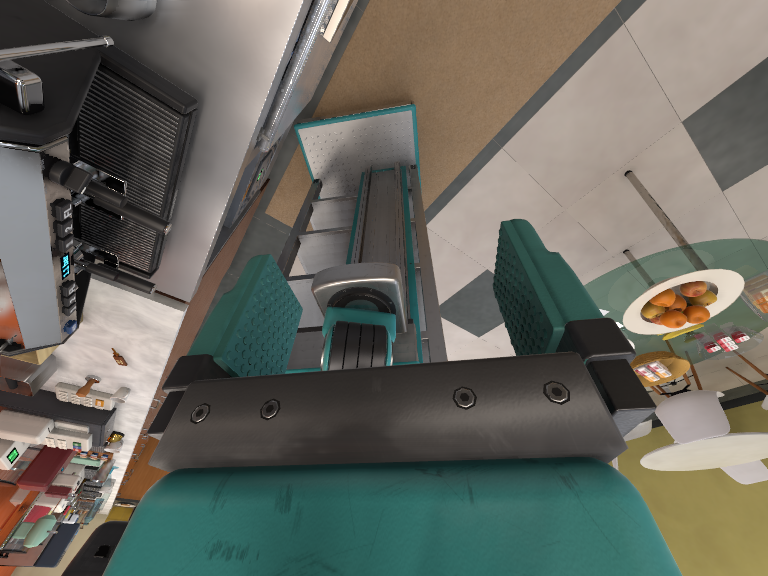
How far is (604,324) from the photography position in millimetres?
71

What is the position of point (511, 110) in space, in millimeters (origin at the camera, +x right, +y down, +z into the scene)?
(605, -842, 1369)

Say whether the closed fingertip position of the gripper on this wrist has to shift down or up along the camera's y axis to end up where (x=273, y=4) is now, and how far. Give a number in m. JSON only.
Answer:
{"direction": "up", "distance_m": 0.437}

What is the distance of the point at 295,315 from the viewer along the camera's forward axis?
0.141 m

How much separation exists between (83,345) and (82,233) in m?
0.688

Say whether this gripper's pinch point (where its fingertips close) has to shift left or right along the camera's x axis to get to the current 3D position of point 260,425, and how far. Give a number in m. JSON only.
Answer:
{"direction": "left", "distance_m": 0.029}

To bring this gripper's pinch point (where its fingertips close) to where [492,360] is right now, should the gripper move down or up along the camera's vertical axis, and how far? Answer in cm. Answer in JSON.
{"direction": "down", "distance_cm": 2.4}

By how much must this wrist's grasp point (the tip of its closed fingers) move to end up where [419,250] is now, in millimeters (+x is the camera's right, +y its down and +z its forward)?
(113, -113, 799)

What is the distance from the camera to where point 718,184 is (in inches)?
63.20

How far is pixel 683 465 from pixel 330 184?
13.599 ft

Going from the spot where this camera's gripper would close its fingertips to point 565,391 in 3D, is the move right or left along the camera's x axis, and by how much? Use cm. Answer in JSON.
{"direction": "right", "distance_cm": 3.4}

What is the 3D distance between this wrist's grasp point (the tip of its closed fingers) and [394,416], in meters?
0.079

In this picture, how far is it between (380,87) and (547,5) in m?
0.702

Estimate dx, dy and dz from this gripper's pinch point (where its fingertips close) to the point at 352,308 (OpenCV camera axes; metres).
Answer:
(-0.063, 0.047, 0.429)

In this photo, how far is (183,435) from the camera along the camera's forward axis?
0.213 feet

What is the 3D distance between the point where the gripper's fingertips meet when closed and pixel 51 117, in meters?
0.468

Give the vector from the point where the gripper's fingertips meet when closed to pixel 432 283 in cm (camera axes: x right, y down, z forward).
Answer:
(13.6, -0.5, 68.4)

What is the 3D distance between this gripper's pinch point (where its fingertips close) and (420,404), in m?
0.078

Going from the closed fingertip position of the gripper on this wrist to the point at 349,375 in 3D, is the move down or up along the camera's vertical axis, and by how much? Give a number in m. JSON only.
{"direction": "down", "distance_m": 0.028}

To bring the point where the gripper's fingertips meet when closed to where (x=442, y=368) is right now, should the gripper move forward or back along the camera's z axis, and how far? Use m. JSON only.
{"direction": "back", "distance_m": 0.066}
